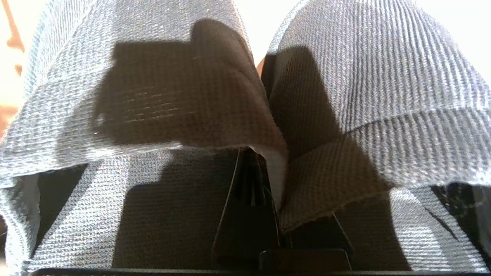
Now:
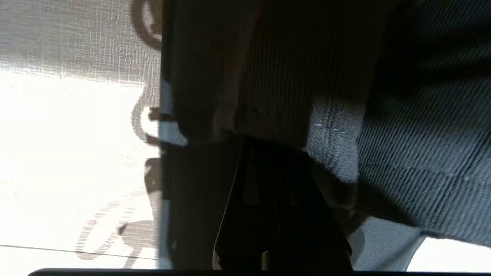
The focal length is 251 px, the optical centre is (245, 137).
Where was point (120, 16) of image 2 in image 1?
out of view
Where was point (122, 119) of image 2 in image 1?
out of view
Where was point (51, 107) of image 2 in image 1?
out of view
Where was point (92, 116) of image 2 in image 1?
out of view
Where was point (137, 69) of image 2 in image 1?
out of view
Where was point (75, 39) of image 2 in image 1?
out of view
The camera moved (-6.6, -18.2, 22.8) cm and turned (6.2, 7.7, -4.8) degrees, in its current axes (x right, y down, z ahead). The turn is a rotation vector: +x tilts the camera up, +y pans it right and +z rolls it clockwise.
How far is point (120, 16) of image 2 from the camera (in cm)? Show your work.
Same point in image 1: out of view, so can't triangulate
Depth ≈ 11.6 cm
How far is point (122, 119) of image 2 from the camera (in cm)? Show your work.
Same point in image 1: out of view, so can't triangulate
Depth ≈ 13.2 cm
